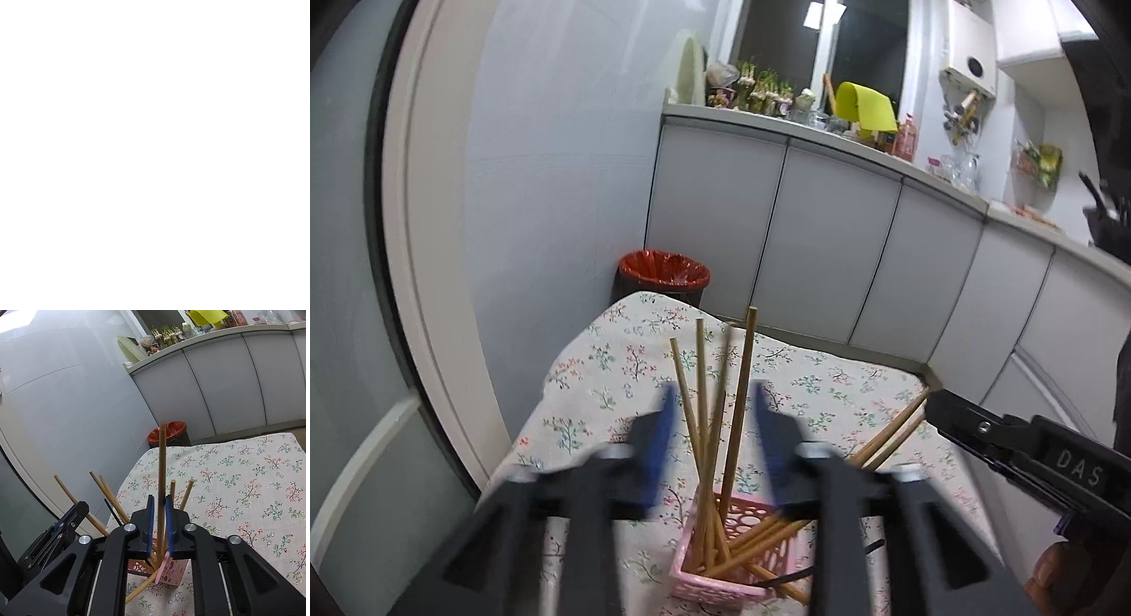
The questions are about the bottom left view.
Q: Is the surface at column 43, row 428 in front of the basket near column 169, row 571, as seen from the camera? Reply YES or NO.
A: NO
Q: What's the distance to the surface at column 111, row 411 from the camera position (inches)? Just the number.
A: 27.6
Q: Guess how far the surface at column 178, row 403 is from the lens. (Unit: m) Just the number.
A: 0.912
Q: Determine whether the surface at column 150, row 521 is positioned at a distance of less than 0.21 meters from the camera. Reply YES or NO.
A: YES
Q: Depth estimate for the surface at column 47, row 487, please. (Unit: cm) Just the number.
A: 28.8
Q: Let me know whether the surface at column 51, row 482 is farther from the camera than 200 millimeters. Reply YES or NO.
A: YES
